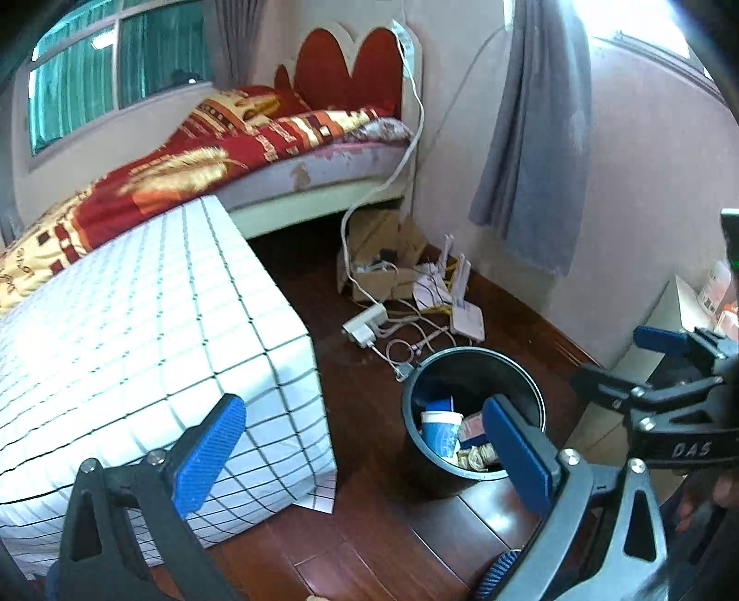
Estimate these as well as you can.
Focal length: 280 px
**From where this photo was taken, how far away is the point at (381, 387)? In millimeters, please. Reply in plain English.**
Approximately 699 mm.

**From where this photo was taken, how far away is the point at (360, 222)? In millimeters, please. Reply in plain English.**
Approximately 1029 mm.

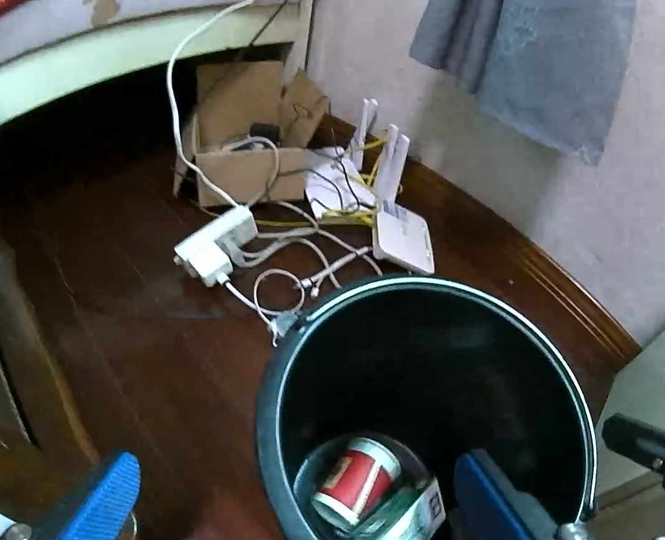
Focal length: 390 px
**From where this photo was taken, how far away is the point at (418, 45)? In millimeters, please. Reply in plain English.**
Approximately 473 mm.

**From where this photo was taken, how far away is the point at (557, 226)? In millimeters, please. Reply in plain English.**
Approximately 618 mm.

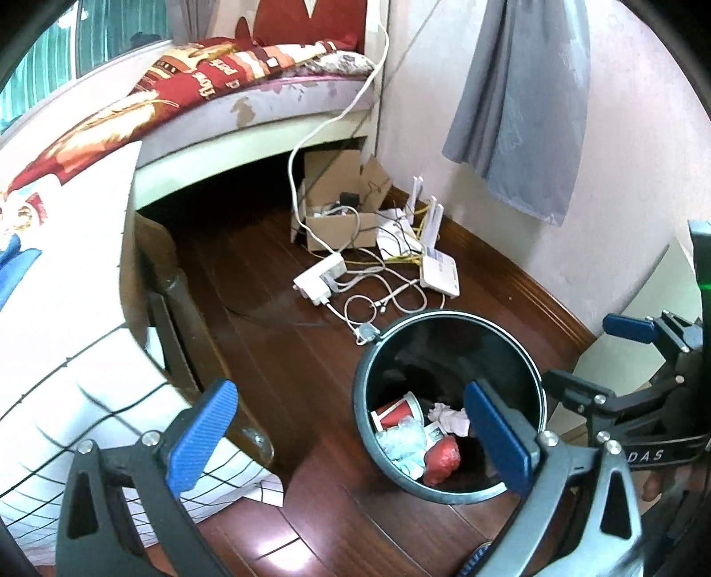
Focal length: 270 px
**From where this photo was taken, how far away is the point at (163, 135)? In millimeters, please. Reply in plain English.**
Approximately 408 mm.

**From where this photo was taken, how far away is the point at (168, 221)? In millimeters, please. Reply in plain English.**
Approximately 897 mm.

